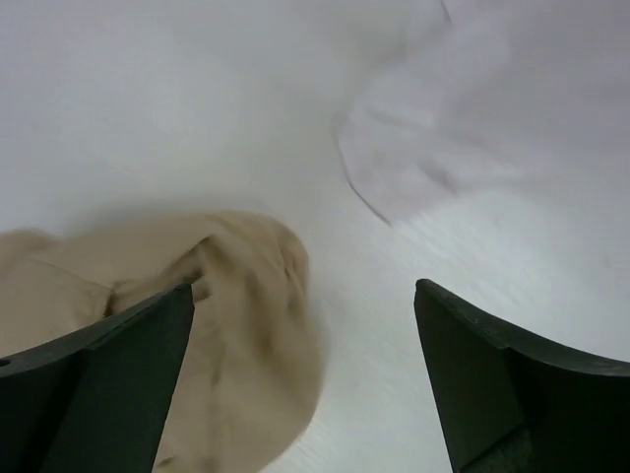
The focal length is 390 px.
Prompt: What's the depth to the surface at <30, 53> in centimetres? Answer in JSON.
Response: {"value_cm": 34.3}

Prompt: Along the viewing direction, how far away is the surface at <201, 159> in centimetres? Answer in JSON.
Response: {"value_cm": 32.7}

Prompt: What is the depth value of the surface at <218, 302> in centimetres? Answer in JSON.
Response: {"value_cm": 27.8}

